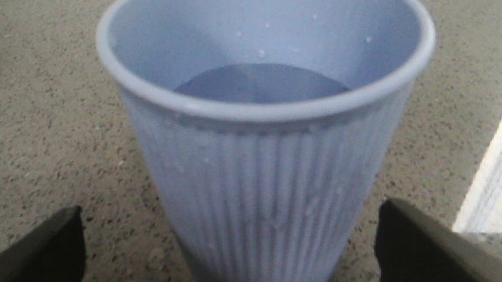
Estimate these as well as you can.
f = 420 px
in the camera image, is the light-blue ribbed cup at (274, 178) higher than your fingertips yes
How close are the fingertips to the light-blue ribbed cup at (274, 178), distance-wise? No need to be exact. 3 centimeters
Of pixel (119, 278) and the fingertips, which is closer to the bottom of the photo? pixel (119, 278)
